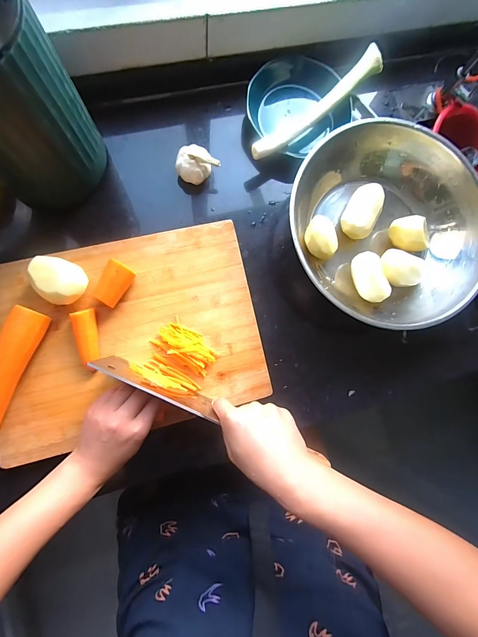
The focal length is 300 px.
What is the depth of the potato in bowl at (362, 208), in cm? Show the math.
Endpoints: (377, 183), (350, 238)
True size ≈ 9.9 cm
Apparent size = sqrt((377 - 350)^2 + (238 - 183)^2) = 61 px
Distance from the camera = focal length * true size / apparent size = 300 * 9.9 / 61 = 48.7 cm
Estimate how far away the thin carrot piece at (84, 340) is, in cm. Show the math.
Endpoints: (81, 310), (93, 361)
True size ≈ 6.9 cm
Apparent size = sqrt((93 - 81)^2 + (361 - 310)^2) = 52 px
Distance from the camera = focal length * true size / apparent size = 300 * 6.9 / 52 = 39.8 cm
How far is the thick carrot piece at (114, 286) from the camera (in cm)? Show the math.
Endpoints: (125, 265), (100, 302)
True size ≈ 6.1 cm
Apparent size = sqrt((125 - 100)^2 + (302 - 265)^2) = 45 px
Distance from the camera = focal length * true size / apparent size = 300 * 6.1 / 45 = 40.7 cm
